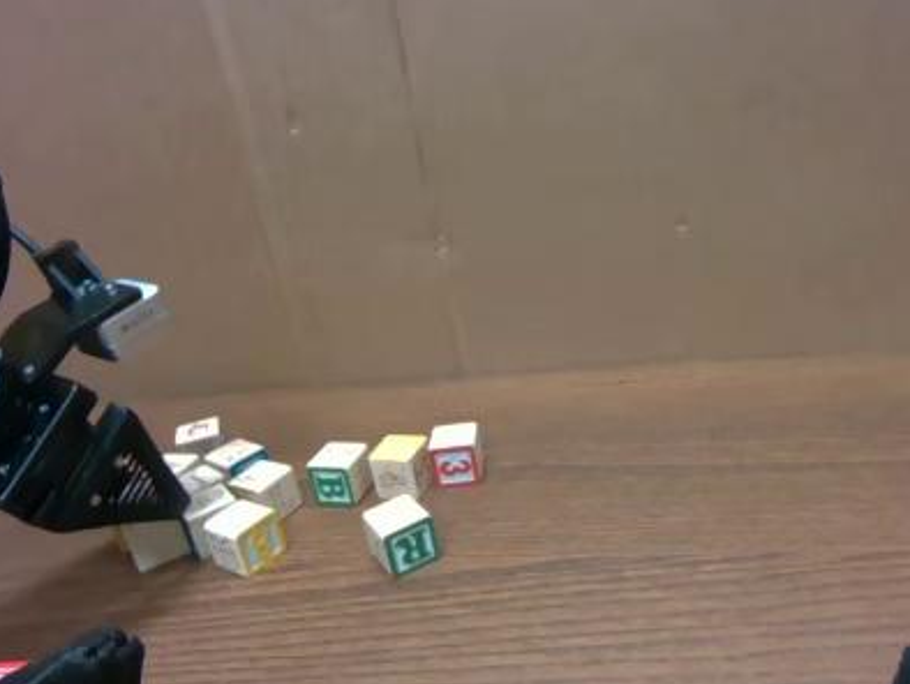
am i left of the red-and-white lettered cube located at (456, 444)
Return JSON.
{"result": false}
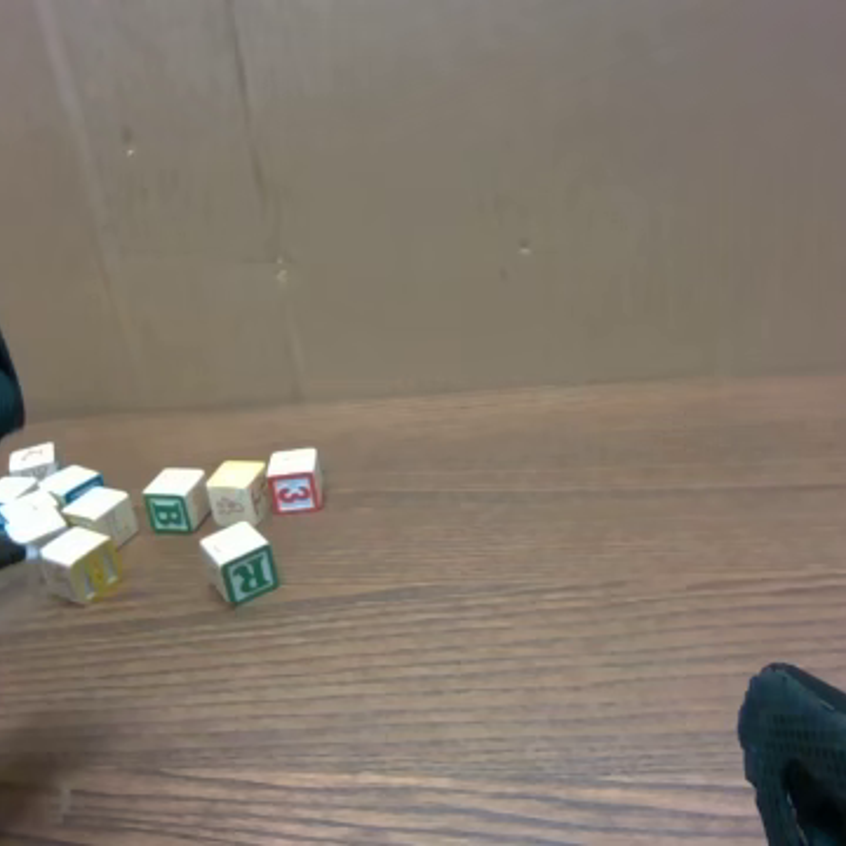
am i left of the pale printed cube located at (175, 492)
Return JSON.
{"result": false}
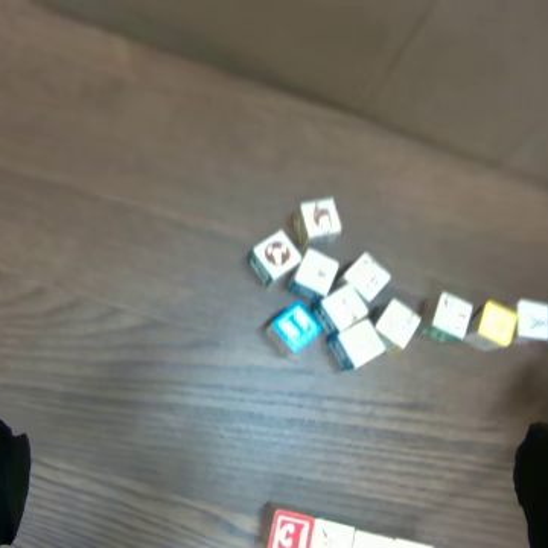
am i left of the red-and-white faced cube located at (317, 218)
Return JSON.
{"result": true}
